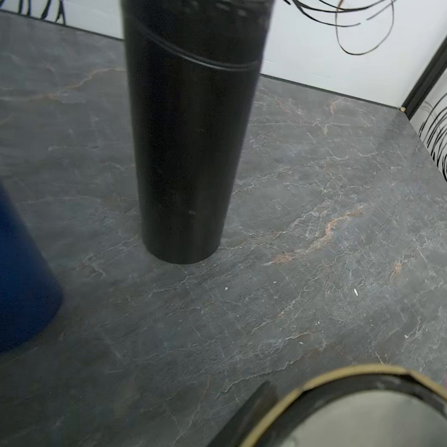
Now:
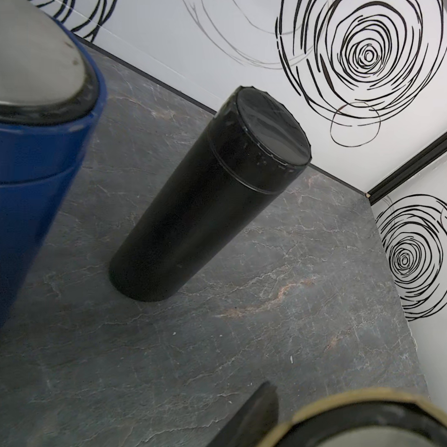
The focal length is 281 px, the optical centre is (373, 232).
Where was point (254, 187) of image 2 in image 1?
[210, 61]
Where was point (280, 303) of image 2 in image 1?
[330, 239]
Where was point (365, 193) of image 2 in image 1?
[399, 107]
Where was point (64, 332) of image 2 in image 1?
[118, 306]
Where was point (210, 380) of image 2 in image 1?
[275, 326]
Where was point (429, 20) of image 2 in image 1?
out of view
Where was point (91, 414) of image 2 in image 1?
[166, 375]
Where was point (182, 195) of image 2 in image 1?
[143, 117]
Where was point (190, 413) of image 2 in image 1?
[263, 359]
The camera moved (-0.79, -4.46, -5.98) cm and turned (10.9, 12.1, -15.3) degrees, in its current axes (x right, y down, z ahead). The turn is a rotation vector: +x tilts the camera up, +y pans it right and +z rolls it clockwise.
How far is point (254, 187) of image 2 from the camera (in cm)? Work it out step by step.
Same point in image 1: (210, 61)
Lens distortion: small, but non-square pixels can throw off triangulation
Depth ≈ 19.1 cm
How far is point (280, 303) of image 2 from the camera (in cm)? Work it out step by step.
Same point in image 1: (330, 239)
Lens distortion: small, but non-square pixels can throw off triangulation
Depth ≈ 40.5 cm
